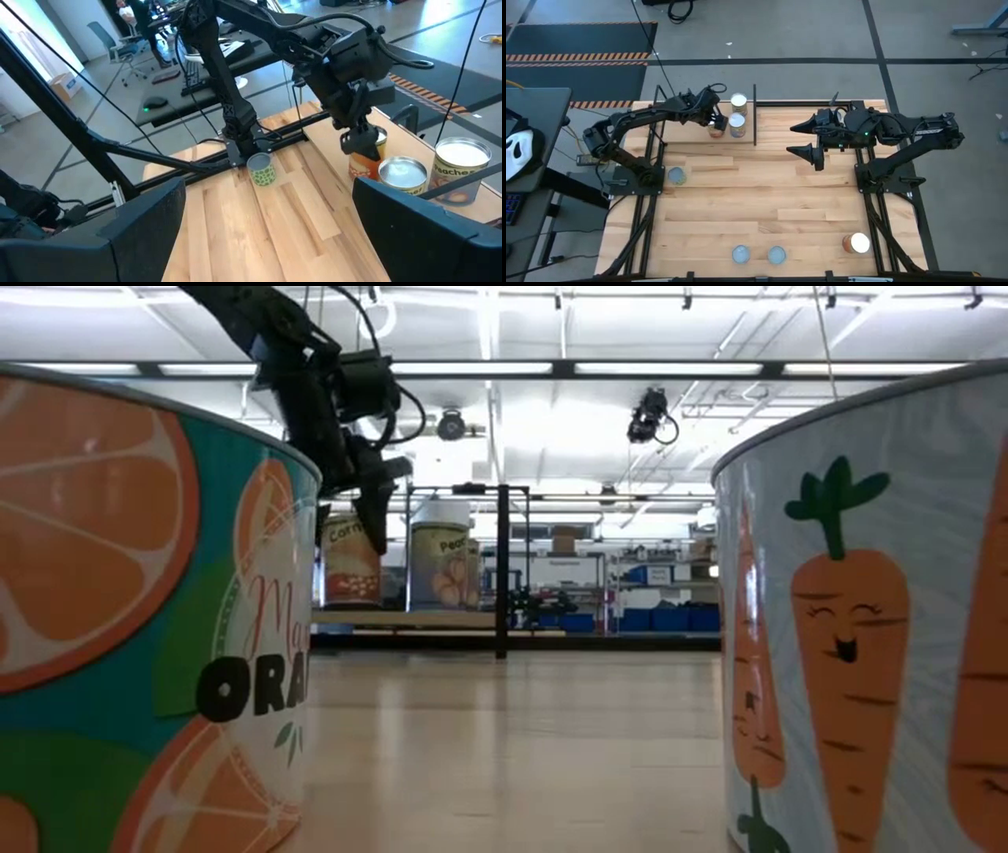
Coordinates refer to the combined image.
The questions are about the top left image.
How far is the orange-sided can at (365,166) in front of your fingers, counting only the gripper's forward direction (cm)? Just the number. 33.9
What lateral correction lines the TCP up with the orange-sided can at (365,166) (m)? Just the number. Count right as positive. +0.211
